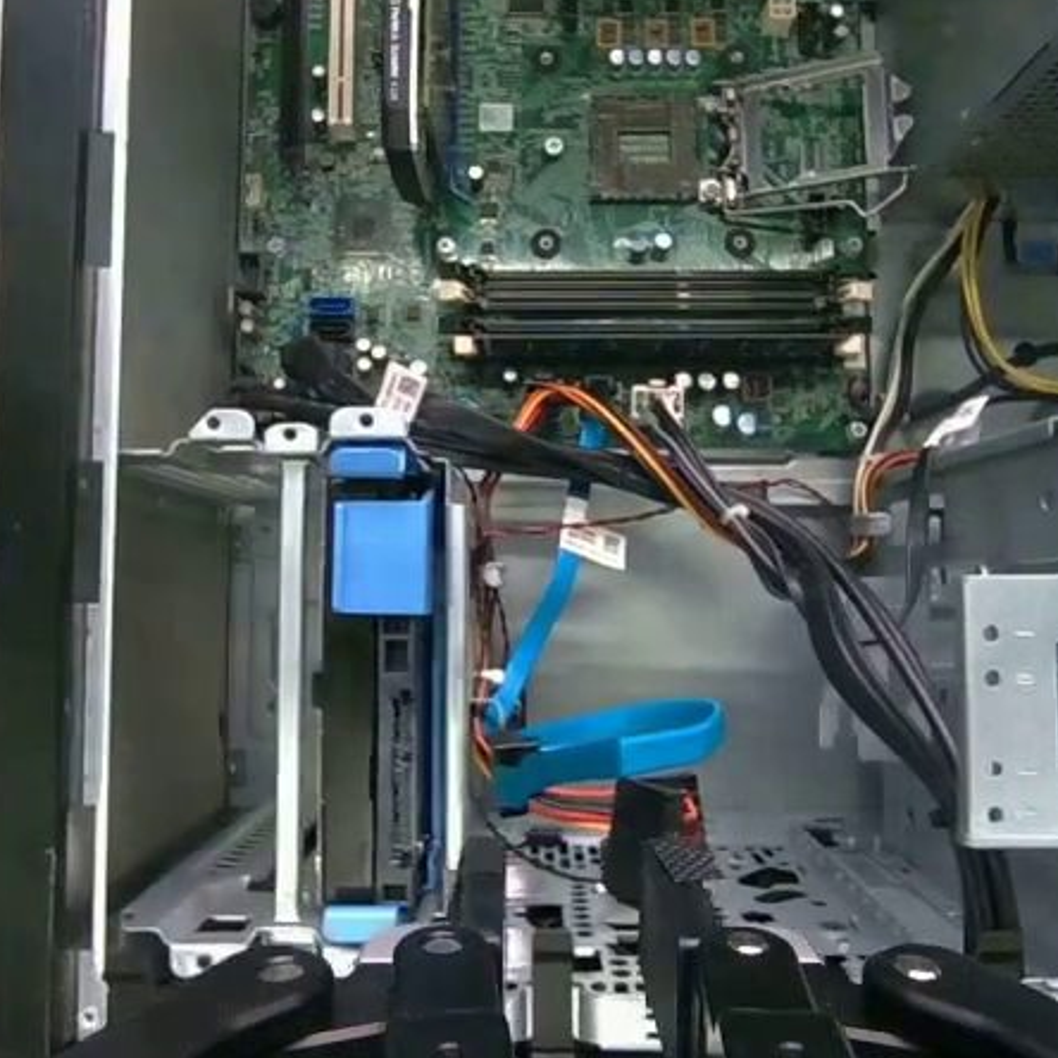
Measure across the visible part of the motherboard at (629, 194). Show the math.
Real span: about 24.7 cm
Edges: (244, 194), (885, 194)
Span in the image = 885 - 244 = 641 px
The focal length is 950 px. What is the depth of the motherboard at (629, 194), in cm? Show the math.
Depth = focal length * real span / span in the image = 950 * 24.7 / 641 = 36.6 cm
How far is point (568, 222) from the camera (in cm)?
37.1
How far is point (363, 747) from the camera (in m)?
0.226
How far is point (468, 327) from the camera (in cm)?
35.4
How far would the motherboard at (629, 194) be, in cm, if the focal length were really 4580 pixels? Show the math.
Depth = focal length * real span / span in the image = 4580 * 24.7 / 641 = 176.5 cm
